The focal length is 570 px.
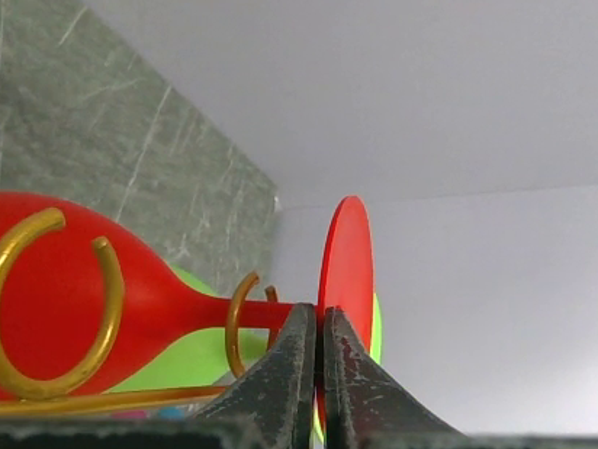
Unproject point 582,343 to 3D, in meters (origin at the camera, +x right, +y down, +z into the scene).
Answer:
(0.406, 0.170, 0.781)

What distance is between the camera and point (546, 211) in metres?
0.863

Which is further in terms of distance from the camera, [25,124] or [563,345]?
[563,345]

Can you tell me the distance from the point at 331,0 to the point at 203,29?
15.0cm

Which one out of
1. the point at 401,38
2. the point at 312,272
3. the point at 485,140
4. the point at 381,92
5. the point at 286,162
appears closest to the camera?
the point at 401,38

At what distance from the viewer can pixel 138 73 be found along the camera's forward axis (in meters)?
0.674

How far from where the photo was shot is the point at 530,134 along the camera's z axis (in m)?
0.740

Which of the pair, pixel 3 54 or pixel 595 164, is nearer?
pixel 3 54

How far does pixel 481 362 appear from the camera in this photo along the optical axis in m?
0.825

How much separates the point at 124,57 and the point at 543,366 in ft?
2.255

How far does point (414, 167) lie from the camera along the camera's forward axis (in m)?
0.866

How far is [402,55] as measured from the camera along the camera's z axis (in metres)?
0.623

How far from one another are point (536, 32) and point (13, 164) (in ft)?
1.668

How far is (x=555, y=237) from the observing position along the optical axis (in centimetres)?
84.5

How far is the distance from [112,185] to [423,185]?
19.82 inches

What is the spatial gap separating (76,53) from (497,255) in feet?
2.110

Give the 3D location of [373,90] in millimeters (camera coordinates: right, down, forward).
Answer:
(91, -161, 692)

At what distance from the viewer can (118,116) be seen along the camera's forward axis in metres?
0.635

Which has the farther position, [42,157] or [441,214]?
[441,214]

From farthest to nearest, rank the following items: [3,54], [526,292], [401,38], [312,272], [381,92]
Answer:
[312,272]
[526,292]
[381,92]
[401,38]
[3,54]

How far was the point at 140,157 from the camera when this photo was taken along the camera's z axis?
66.4 centimetres

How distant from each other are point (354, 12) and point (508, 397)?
568mm

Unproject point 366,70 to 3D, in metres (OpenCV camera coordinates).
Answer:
(0.078, -0.176, 0.657)
